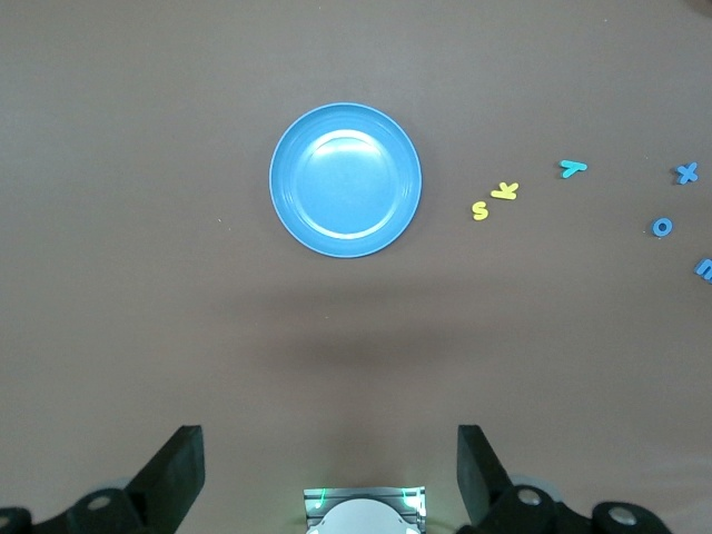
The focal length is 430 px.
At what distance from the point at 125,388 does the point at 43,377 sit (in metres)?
0.13

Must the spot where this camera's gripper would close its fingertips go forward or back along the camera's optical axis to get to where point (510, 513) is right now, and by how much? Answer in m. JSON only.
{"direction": "back", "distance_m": 0.066}

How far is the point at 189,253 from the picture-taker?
609 millimetres

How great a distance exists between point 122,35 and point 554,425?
0.81m

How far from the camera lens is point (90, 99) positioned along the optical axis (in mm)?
566

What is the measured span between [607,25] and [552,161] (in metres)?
0.17

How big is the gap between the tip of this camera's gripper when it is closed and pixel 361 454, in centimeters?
55.7

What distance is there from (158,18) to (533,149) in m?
0.51

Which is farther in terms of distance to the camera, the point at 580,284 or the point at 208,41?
the point at 580,284

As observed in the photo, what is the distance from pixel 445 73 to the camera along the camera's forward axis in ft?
1.80

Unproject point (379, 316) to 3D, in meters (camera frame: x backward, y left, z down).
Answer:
(-0.623, -0.029, 0.064)

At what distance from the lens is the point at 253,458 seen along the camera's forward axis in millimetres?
680

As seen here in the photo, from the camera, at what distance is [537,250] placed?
0.60 metres

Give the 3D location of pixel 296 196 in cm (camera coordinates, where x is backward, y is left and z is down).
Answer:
(-58.0, 8.5, -10.1)

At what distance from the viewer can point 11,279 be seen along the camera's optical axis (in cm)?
62.3

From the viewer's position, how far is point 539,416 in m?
0.65

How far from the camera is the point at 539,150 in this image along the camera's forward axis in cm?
56.8

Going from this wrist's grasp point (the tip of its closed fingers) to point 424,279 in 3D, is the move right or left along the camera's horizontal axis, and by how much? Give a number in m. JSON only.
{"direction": "right", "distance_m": 0.102}

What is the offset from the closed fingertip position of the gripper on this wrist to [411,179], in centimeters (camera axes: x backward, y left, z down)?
(-40.0, -7.8, -18.3)

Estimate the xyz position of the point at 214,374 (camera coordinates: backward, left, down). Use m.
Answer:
(-0.649, 0.219, 0.155)

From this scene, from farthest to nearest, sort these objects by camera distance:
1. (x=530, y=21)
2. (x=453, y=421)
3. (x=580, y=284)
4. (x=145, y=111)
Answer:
(x=453, y=421) > (x=580, y=284) > (x=145, y=111) > (x=530, y=21)

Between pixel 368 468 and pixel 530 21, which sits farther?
pixel 368 468

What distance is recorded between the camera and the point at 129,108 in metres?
0.57

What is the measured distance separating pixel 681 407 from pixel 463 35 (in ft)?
2.05

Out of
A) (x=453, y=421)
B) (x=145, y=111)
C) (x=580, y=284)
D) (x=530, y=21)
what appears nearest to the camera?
(x=530, y=21)

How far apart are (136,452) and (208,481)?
0.12 metres
